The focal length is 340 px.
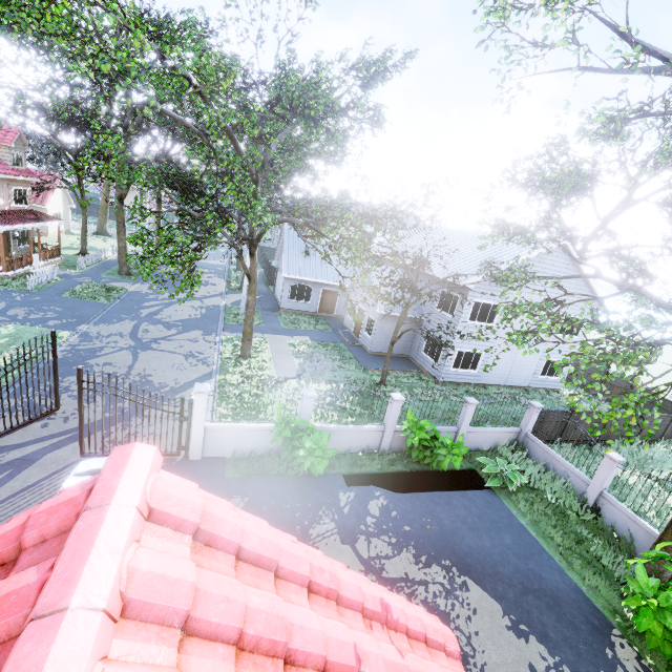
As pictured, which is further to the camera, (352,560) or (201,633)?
(352,560)

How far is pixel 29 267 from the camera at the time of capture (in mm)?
24062

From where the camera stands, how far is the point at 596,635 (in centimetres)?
798

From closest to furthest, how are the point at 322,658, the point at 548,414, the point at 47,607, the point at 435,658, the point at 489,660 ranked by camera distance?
the point at 47,607
the point at 322,658
the point at 435,658
the point at 489,660
the point at 548,414

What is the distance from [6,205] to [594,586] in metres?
37.3

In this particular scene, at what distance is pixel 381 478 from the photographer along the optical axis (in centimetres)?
1160

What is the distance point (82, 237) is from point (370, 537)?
36.8 m

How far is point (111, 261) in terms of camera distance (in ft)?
107

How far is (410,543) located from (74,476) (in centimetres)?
871

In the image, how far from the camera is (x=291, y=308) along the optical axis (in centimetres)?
2842

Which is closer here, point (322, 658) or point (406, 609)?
point (322, 658)

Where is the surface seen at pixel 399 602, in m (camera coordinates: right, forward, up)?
(0.71, 3.76, -2.98)

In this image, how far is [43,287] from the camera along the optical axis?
72.8 feet

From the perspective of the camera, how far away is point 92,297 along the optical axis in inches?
877

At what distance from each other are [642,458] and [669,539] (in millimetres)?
7294

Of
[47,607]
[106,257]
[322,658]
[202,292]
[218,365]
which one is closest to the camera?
[47,607]

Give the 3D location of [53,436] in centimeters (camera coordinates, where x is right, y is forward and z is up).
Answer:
(-872, 1036, -309)

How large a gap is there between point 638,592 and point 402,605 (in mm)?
7463

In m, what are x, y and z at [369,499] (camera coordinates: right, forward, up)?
(1.04, 10.59, -5.14)

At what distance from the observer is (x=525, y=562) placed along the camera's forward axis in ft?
31.3

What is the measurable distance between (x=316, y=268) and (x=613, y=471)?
22506 millimetres

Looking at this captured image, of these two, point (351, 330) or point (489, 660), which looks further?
point (351, 330)

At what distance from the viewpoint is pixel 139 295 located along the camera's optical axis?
25078mm
